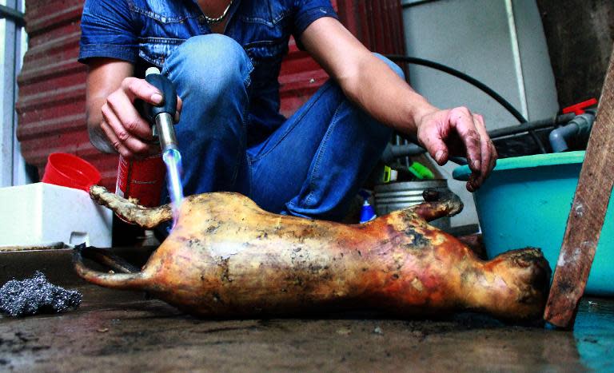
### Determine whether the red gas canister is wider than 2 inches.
yes

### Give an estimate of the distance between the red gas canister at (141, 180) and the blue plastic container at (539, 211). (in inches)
21.7

